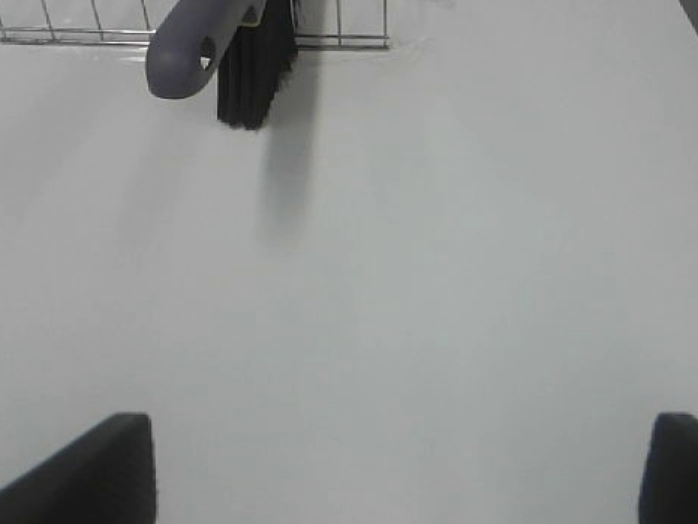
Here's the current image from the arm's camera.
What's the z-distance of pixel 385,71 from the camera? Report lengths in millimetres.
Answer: 575 mm.
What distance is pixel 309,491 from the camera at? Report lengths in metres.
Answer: 0.36 m.
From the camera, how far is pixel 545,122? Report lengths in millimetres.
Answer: 534 mm.
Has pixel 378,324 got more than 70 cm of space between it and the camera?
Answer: No.
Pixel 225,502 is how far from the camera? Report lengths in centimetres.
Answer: 35 cm.
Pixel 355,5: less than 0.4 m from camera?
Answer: No.
